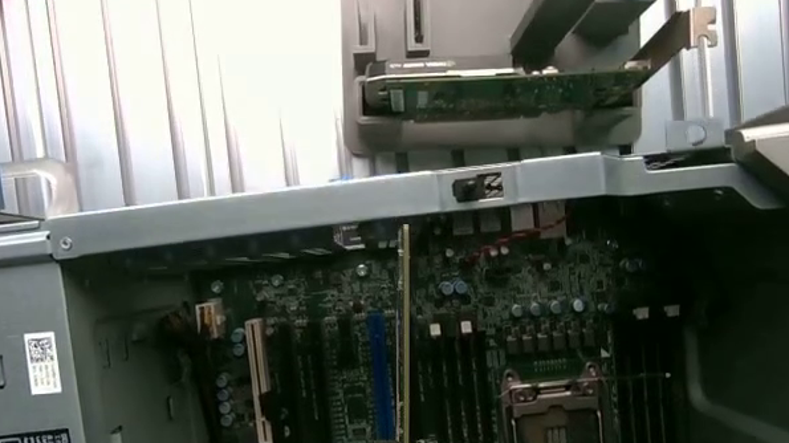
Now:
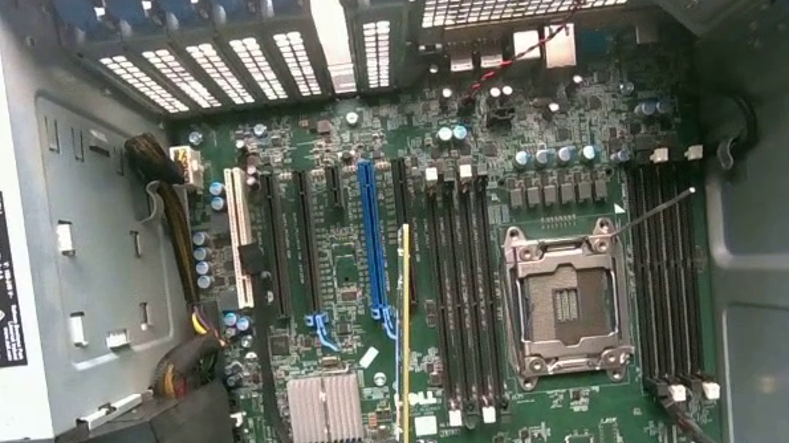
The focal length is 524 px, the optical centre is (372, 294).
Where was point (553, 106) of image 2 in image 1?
[546, 265]
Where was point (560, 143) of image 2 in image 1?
[552, 294]
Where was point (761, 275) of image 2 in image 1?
[731, 430]
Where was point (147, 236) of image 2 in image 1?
[178, 395]
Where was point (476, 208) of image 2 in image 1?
[476, 355]
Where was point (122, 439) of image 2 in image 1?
out of view
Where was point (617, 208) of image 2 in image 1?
[603, 353]
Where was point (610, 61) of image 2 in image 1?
[598, 222]
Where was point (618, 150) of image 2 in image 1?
[605, 301]
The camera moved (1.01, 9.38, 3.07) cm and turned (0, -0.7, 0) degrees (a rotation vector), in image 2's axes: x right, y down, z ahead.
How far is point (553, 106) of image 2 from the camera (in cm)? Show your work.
Same point in image 1: (546, 265)
Lens distortion: small
Corrected for the turn = (546, 265) rotated by (0, 0.7, 0) degrees = (553, 265)
Disparity in y = 265 - 106 = 159 px
Pixels from centre = 265 - 294 = -29 px
Depth = (focal length · move down - pixels from centre · move ahead) / disparity = (524 · 9.38 - (-29) · 3.07) / 159 = (4915.12 - (-89.03)) / 159 = 5004.15 / 159 = 31.5 cm
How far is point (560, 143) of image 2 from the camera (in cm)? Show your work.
Same point in image 1: (552, 294)
Lens distortion: small
Corrected for the turn = (552, 294) rotated by (0, 0.7, 0) degrees = (559, 294)
Disparity in y = 294 - 143 = 151 px
Pixels from centre = 294 - 294 = 0 px
Depth = (focal length · move down - pixels from centre · move ahead) / disparity = (524 · 9.38 - 0 · 3.07) / 151 = (4915.12 - 0) / 151 = 4915.12 / 151 = 32.6 cm
